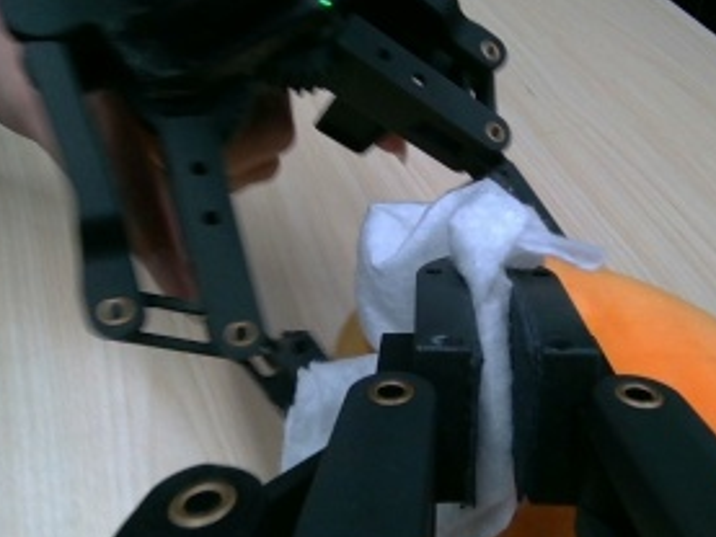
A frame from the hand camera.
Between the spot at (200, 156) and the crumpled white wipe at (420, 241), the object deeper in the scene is the spot at (200, 156).
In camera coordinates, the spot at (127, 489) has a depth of 20.0 centimetres.
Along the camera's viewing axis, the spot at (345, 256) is 27.4 centimetres out.
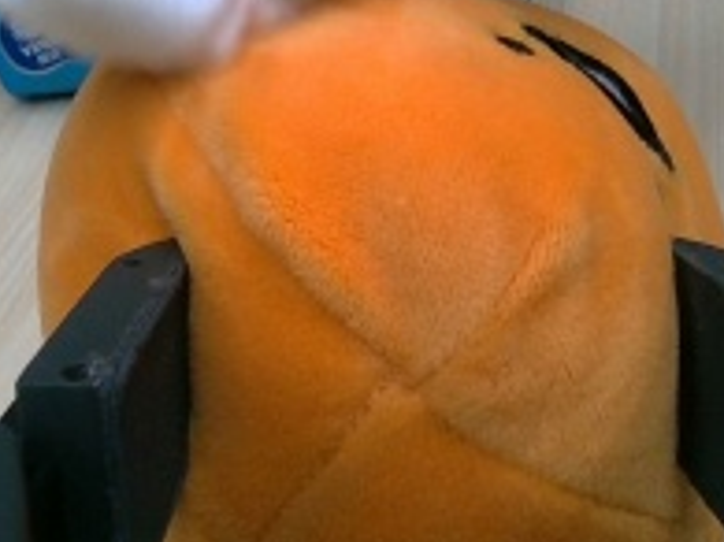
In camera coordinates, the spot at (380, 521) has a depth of 7.7 centimetres.
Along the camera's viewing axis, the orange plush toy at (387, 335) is 7.5 centimetres out.
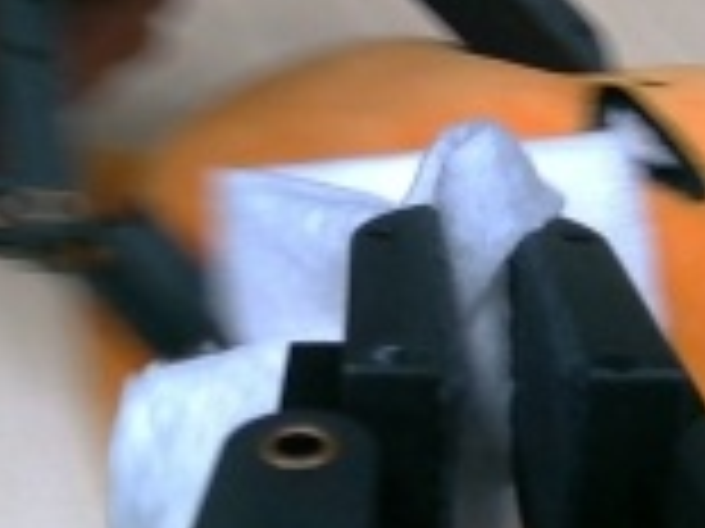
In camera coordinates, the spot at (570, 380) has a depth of 7.3 centimetres.
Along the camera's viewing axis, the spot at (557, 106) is 16.2 centimetres out.
